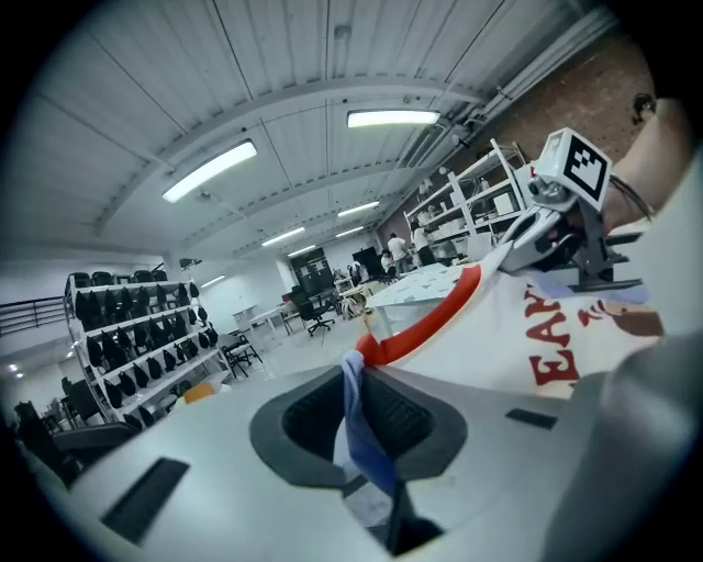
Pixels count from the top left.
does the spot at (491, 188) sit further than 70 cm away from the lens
Yes

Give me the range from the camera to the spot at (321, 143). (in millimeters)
1958 mm

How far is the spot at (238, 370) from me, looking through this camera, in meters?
2.592 m

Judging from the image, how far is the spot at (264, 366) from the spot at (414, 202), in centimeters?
538.4 cm

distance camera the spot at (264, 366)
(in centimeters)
260.8 cm

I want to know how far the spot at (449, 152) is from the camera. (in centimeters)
254.0 cm

